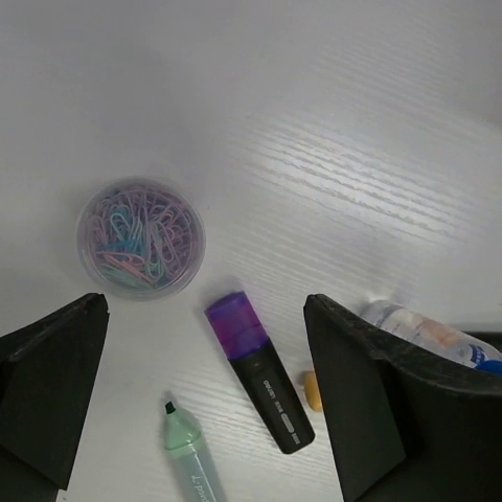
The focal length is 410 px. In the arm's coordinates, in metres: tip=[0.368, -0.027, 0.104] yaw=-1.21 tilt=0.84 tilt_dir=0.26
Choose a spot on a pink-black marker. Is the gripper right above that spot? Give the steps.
Pink-black marker: at (251, 352)
Going straight down, the gripper lands at: (193, 277)
Error right in the picture ≈ 0.031 m
Error up in the picture ≈ -0.042 m
Picture right, in the arm's axes = (cos(yaw), sin(yaw)) = (cos(-1.21), sin(-1.21)) = (0.353, -0.936)
Picture up, in the arm's axes = (-sin(yaw), cos(yaw)) = (0.936, 0.353)
Move = error right × picture right + error up × picture up = 0.031 × (0.353, -0.936) + (-0.042) × (0.936, 0.353) = (-0.028, -0.044) m
Target = tip + move = (0.368, -0.027) + (-0.028, -0.044) = (0.340, -0.071) m
Distance to move = √((-0.028)² + (-0.044)²) = 0.052 m
Lined up (within 0.02 m)? 0.052 ≥ 0.02, so no
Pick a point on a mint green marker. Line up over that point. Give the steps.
Mint green marker: at (186, 447)
Going straight down, the gripper lands at: (193, 277)
Error right in the picture ≈ -0.005 m
Error up in the picture ≈ -0.101 m
Picture right, in the arm's axes = (cos(yaw), sin(yaw)) = (cos(-1.21), sin(-1.21)) = (0.353, -0.936)
Picture up, in the arm's axes = (-sin(yaw), cos(yaw)) = (0.936, 0.353)
Move = error right × picture right + error up × picture up = -0.005 × (0.353, -0.936) + (-0.101) × (0.936, 0.353) = (-0.096, -0.031) m
Target = tip + move = (0.368, -0.027) + (-0.096, -0.031) = (0.272, -0.058) m
Distance to move = √((-0.096)² + (-0.031)²) = 0.101 m
Lined up before moving (within 0.02 m)? 0.101 ≥ 0.02, so no
